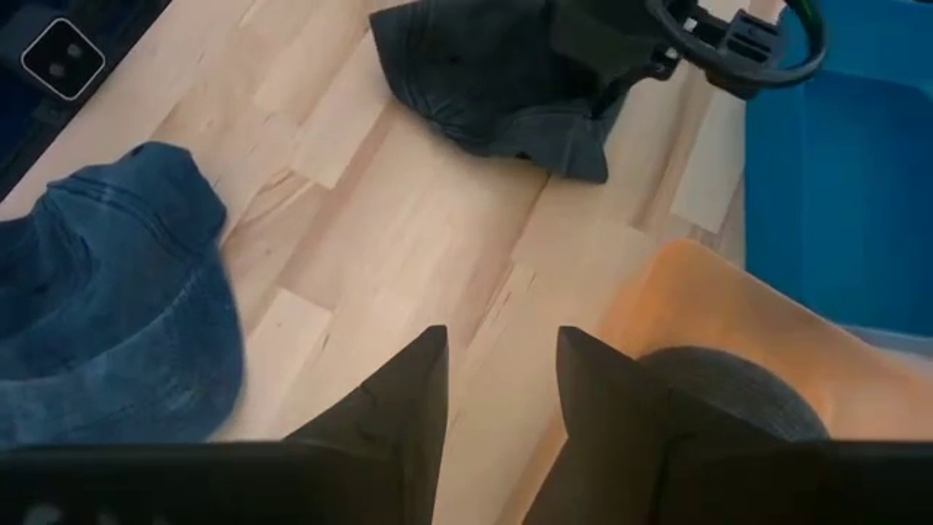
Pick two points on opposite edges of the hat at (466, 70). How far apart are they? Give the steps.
Actual size ~ 17.8 cm
Opposite edges: (379, 53), (621, 101)
Size in pixels = sqrt((621 - 379)**2 + (101 - 53)**2) = 247 px
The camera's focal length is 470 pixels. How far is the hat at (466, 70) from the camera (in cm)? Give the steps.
Depth = focal length * actual size / size in pixels = 470 * 17.8 / 247 = 33.9 cm
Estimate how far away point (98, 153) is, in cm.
33.6
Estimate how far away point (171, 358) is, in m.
0.273
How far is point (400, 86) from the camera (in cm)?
35.5
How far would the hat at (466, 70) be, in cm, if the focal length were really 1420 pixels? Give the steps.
Depth = focal length * actual size / size in pixels = 1420 * 17.8 / 247 = 102.3 cm
